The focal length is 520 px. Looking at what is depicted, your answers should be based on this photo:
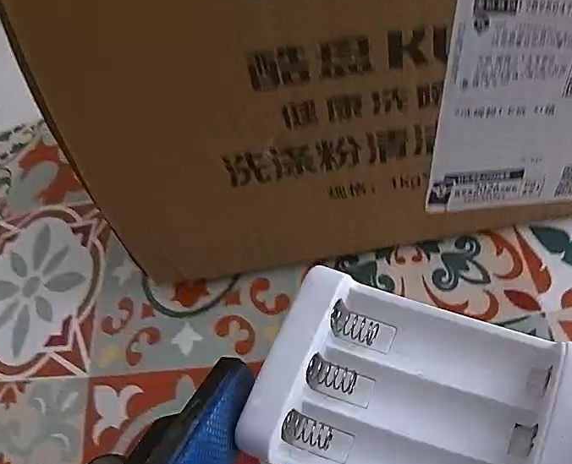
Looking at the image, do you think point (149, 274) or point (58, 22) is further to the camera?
point (149, 274)

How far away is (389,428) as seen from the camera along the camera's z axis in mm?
104

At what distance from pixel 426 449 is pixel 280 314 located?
0.360 feet

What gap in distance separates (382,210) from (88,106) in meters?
0.108

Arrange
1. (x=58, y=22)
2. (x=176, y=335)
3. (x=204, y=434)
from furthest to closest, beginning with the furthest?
(x=176, y=335)
(x=58, y=22)
(x=204, y=434)

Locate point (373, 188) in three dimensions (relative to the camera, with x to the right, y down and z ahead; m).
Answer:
(0.030, -0.015, 0.178)

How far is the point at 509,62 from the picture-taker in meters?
0.138

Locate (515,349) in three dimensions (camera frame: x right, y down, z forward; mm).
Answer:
(50, 27, 105)

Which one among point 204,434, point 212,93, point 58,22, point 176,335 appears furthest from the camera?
point 176,335

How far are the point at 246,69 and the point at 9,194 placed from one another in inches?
9.01

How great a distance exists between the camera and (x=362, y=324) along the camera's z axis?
11.8 centimetres

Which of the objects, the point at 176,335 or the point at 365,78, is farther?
the point at 176,335

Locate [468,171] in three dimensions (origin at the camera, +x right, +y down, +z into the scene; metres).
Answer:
(0.063, -0.021, 0.172)

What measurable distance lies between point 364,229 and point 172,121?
84 mm

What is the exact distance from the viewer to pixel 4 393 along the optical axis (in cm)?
20.9

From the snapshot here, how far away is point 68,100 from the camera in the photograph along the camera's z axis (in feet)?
0.479

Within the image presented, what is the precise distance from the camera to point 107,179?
171 millimetres

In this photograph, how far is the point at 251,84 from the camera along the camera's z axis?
14.5cm

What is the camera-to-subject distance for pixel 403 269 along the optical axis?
8.04 inches

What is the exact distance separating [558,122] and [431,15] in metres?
0.064

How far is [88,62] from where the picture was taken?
0.136m

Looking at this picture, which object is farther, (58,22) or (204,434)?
(58,22)

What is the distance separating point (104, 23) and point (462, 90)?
0.106 meters
